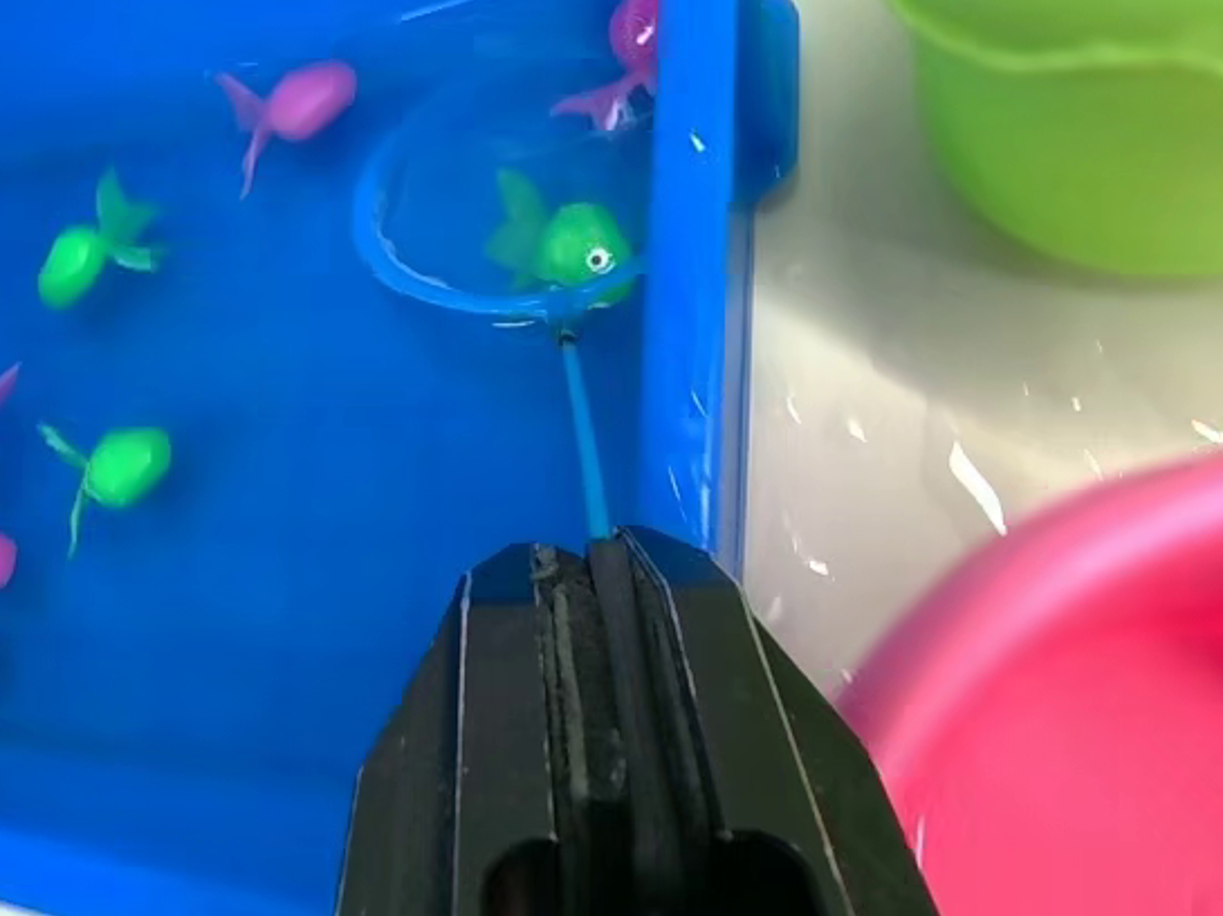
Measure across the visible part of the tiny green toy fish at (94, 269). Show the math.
Physical span ≈ 3.4 cm
Edge pixels: (67, 306), (142, 205)
Span in the image = √((142 − 67)² + (306 − 205)²) = 126 px
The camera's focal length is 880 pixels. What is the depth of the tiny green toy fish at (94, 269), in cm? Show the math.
Distance from the camera = focal length × physical span ÷ span in the image = 880 × 3.4 ÷ 126 = 23.7 cm
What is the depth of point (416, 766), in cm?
6.1
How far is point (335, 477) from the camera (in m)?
0.198
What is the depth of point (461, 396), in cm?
18.9
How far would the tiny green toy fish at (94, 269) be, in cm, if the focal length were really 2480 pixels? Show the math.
Distance from the camera = focal length × physical span ÷ span in the image = 2480 × 3.4 ÷ 126 = 66.9 cm
